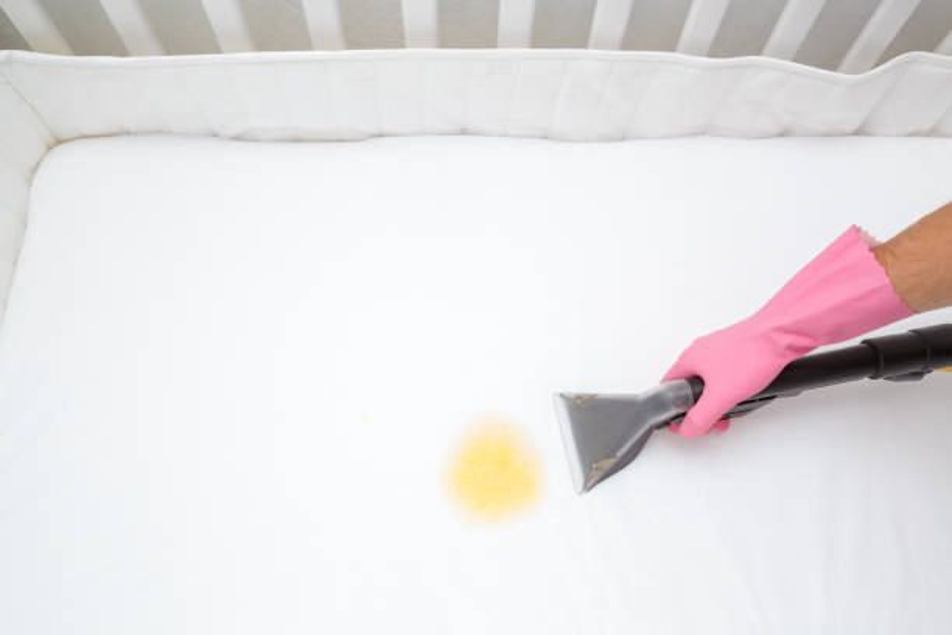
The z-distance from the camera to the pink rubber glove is 26 inches.
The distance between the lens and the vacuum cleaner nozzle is 28 inches.
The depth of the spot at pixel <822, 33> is 35 inches.
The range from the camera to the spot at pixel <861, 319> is 25 inches.
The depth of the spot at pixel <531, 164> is 35 inches.
